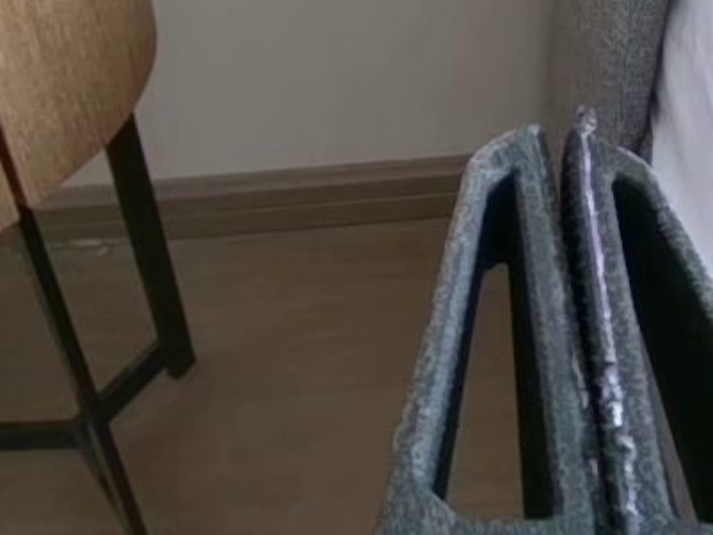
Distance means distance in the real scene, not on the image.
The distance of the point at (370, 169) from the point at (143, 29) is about 0.576m.
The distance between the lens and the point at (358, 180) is 1.264m.
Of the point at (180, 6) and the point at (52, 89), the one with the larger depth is the point at (180, 6).
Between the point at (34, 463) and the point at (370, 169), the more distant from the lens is the point at (370, 169).
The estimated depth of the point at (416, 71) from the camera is 1.172m.
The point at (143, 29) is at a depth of 0.709m.
